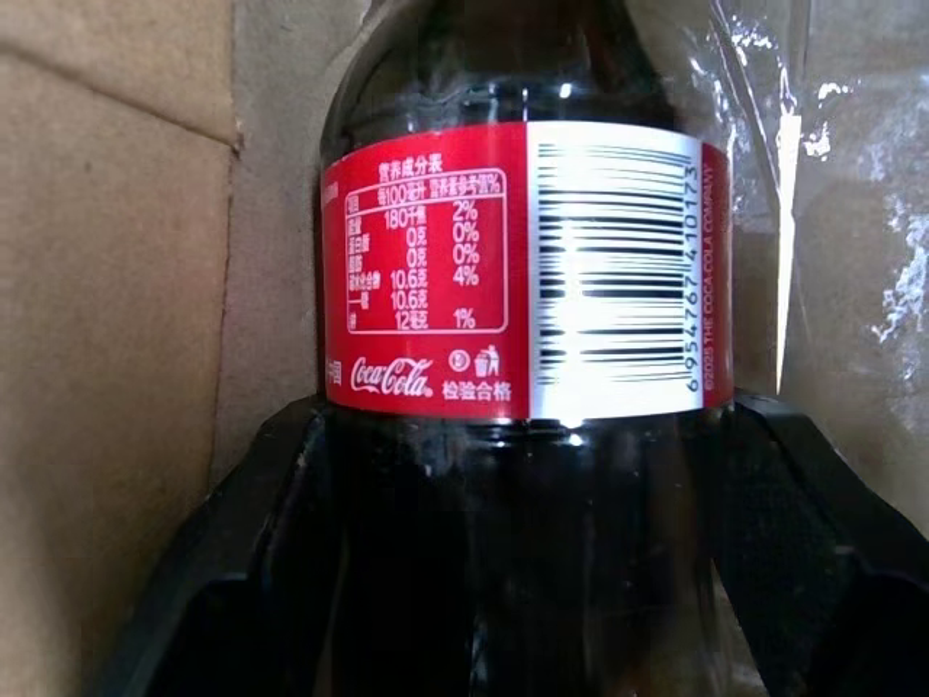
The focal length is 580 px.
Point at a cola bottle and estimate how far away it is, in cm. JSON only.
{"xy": [523, 269], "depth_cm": 6.3}
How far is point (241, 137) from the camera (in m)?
0.080
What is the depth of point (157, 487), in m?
0.072
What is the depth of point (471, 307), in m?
0.064
